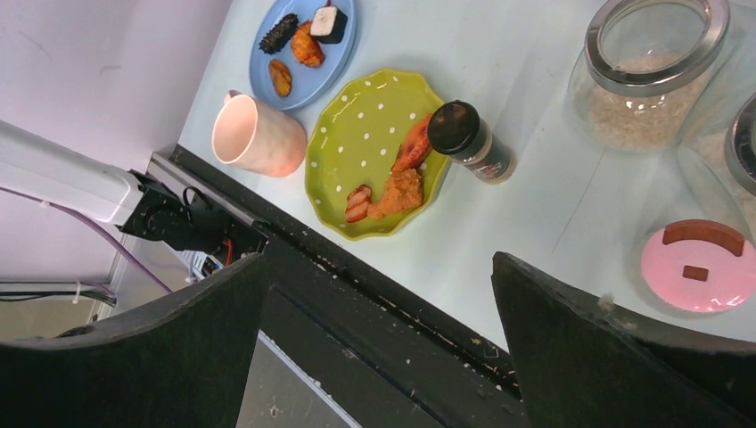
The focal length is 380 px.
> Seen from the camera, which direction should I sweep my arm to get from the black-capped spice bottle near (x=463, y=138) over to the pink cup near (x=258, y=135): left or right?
Left
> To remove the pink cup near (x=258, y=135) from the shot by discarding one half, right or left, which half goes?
Left
